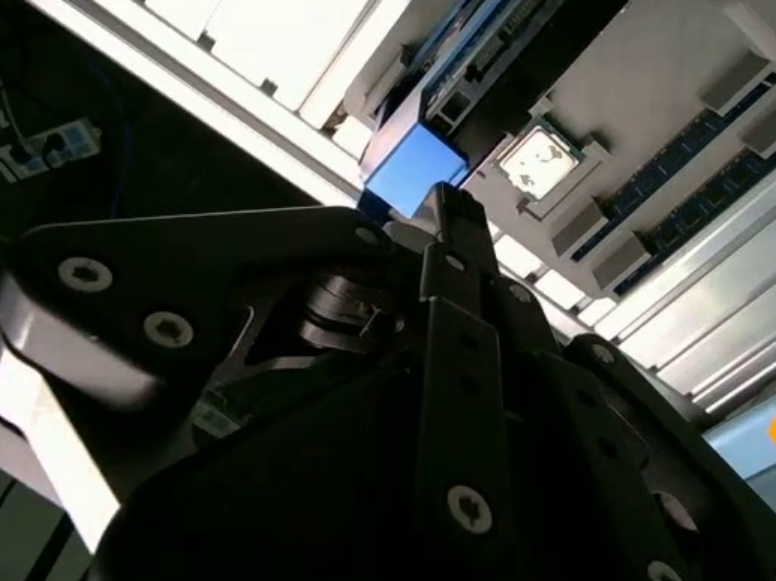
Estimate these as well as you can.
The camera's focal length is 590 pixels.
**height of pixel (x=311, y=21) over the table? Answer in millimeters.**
0

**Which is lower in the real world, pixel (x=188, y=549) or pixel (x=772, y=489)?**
pixel (x=772, y=489)

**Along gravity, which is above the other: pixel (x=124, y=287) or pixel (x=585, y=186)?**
pixel (x=124, y=287)

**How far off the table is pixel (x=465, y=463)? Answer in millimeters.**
278

